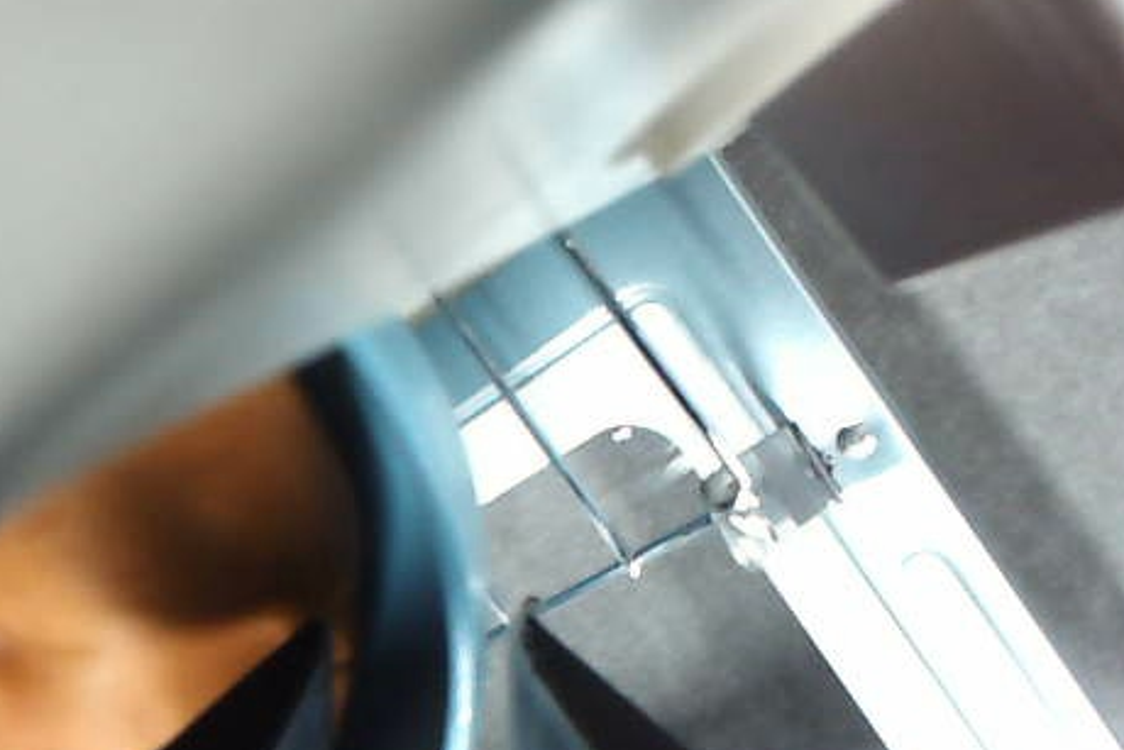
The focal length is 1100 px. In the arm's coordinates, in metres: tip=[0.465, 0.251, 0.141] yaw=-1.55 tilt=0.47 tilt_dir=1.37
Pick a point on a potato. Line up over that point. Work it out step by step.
Potato: pixel (96, 604)
Where the gripper would land: (431, 644)
Offset right in the image ~ -0.038 m
Offset up in the image ~ 0.004 m
Image right, in the arm's axes = (cos(yaw), sin(yaw)) = (cos(-1.55), sin(-1.55)) = (0.021, -1.000)
Image up, in the arm's axes = (-sin(yaw), cos(yaw)) = (1.000, 0.021)
Move = offset right * image right + offset up * image up = -0.038 * (0.021, -1.000) + 0.004 * (1.000, 0.021) = (0.003, 0.038) m
Goal = tip + move = (0.465, 0.251) + (0.003, 0.038) = (0.468, 0.289) m
Length of the move = sqrt(0.003**2 + 0.038**2) = 0.038 m
Lined up to begin with (within 0.02 m)? 0.038 >= 0.02, so no
